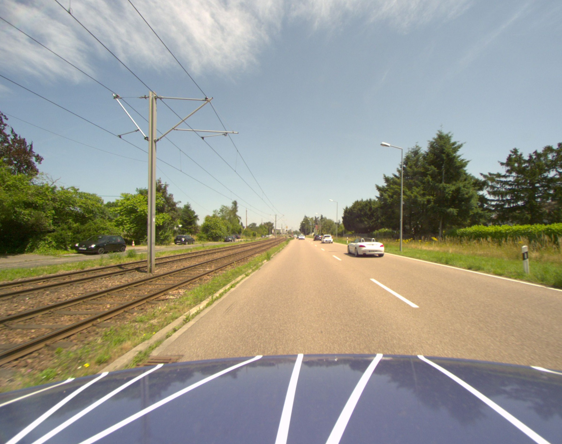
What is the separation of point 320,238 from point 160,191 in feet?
110

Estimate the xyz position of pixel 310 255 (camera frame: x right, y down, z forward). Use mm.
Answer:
(2269, 2514, 17163)

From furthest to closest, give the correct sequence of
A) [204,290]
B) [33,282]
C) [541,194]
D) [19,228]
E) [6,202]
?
[541,194], [19,228], [6,202], [33,282], [204,290]

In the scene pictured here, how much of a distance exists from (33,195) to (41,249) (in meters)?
3.70

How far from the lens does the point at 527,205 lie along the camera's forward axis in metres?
32.9

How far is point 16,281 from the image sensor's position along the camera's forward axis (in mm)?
8632

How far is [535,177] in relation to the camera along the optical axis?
30.0 meters

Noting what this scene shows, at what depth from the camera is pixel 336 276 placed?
27.9 feet

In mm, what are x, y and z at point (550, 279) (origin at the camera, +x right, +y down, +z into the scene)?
(8040, 1715, 6175)

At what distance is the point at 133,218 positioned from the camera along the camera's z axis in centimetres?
2916

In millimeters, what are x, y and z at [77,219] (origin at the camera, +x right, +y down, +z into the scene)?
(-16650, -81, 21021)

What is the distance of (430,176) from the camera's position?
29141 mm

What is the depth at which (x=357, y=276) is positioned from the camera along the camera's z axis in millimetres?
8274

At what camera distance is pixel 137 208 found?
29.0 metres

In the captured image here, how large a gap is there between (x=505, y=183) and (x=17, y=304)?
49328 mm

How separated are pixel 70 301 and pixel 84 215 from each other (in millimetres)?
20905

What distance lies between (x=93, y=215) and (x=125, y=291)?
1876 centimetres

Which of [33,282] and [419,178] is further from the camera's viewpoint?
[419,178]

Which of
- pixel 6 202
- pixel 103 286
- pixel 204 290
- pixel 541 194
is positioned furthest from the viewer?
pixel 541 194

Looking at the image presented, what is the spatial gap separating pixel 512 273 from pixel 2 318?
14.1 meters

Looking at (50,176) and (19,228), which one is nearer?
(19,228)

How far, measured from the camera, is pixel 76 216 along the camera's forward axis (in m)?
23.1
